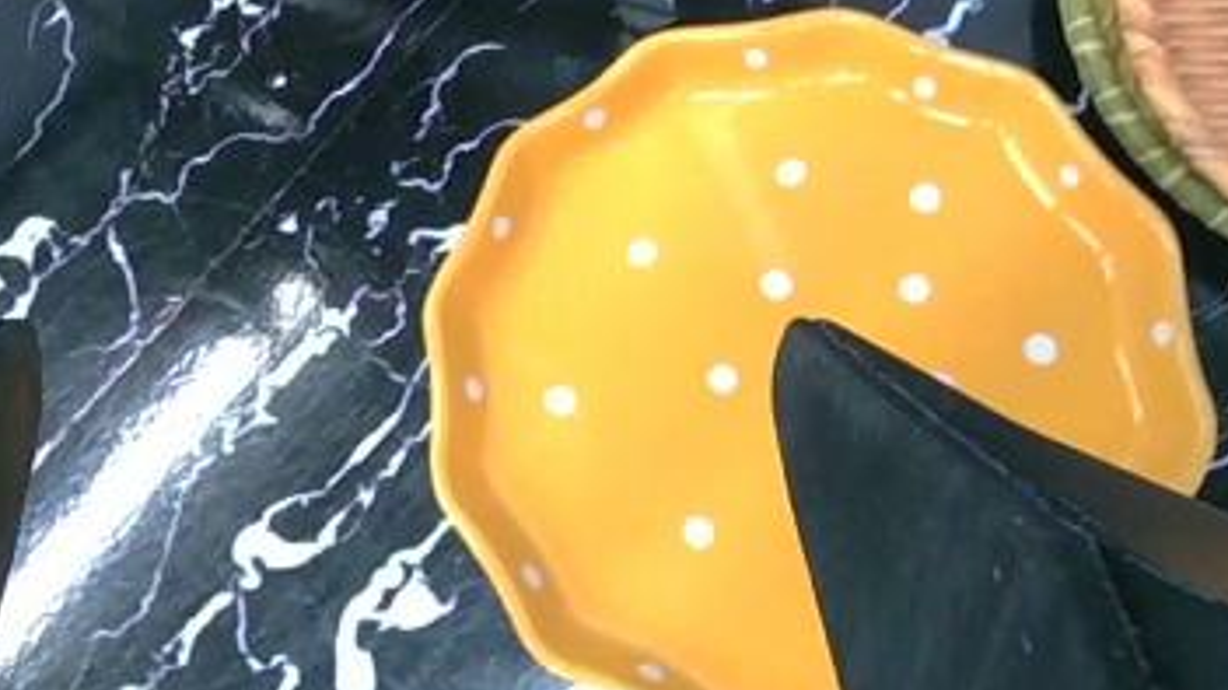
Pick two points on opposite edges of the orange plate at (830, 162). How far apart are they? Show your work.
True size ≈ 19.2 cm
Edge pixels: (497, 589), (1083, 134)
Size in the image = √((1083 − 497)² + (589 − 134)²) = 742 px
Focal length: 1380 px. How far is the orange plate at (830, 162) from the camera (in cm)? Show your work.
Depth = focal length × true size / size in the image = 1380 × 19.2 / 742 = 35.7 cm
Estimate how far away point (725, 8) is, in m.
0.43
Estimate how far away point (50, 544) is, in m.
0.43
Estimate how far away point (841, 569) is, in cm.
12.8
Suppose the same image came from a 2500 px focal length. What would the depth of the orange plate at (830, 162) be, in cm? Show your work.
Depth = focal length × true size / size in the image = 2500 × 19.2 / 742 = 64.7 cm
